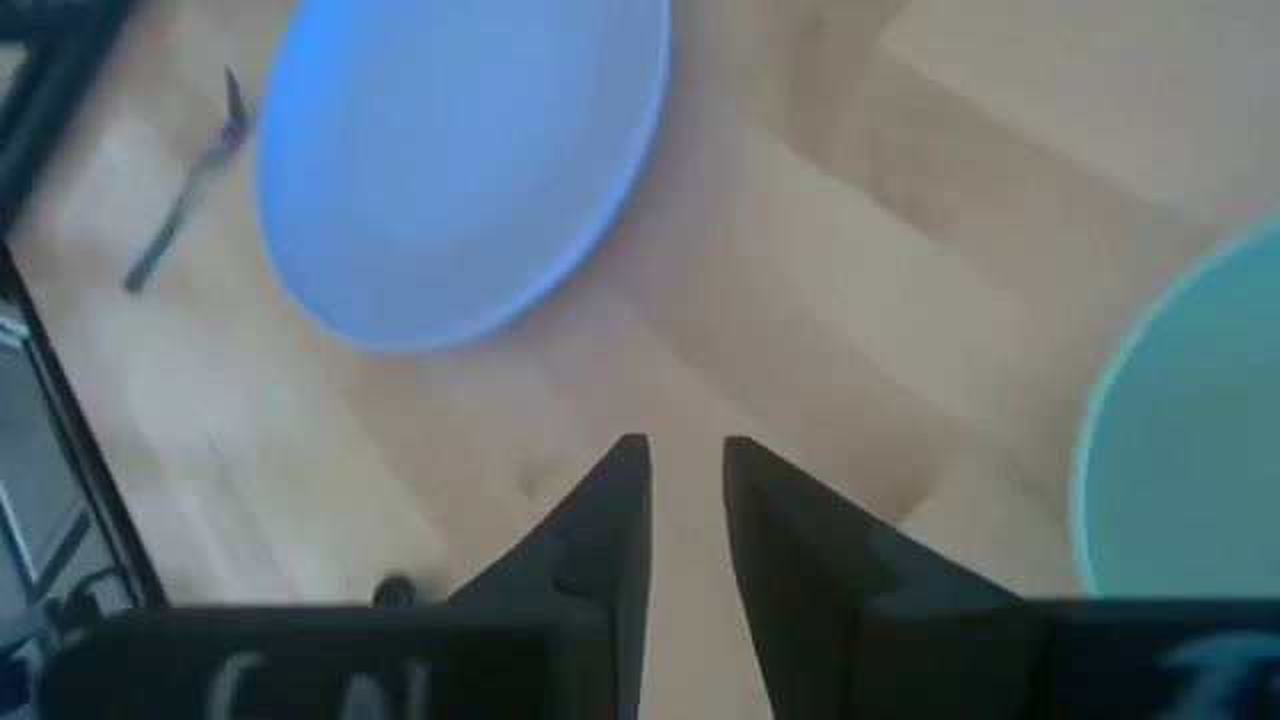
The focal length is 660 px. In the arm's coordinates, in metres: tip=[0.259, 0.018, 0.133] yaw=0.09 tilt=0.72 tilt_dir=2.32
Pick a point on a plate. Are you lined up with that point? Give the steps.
Plate: at (463, 161)
Spot straight below the gripper: (869, 478)
Offset right in the picture ≈ -0.188 m
Offset up in the picture ≈ 0.163 m
Picture right, in the arm's axes = (cos(yaw), sin(yaw)) = (cos(0.09), sin(0.09)) = (0.996, 0.090)
Picture up, in the arm's axes = (-sin(yaw), cos(yaw)) = (-0.090, 0.996)
Move = offset right * picture right + offset up * picture up = -0.188 * (0.996, 0.090) + 0.163 * (-0.090, 0.996) = (-0.202, 0.145) m
Target = tip + move = (0.259, 0.018) + (-0.202, 0.145) = (0.057, 0.163) m
Length of the move = sqrt((-0.202)^2 + 0.145^2) = 0.249 m
Lined up (within 0.02 m)? 0.249 >= 0.02, so no
